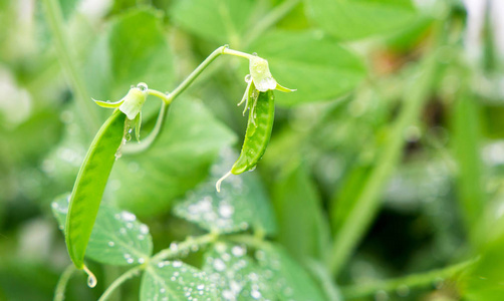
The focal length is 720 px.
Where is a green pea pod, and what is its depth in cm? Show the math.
Location: (91, 186)
Edges: (75, 266), (117, 109)
Span in pixels = sqrt((117 - 75)**2 + (266 - 109)**2) = 163 px
True span ~ 5.5 cm
Distance = focal length * true span / span in pixels = 720 * 5.5 / 163 = 24.3 cm
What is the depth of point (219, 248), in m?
0.290
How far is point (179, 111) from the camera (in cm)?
32.6
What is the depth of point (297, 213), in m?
0.342
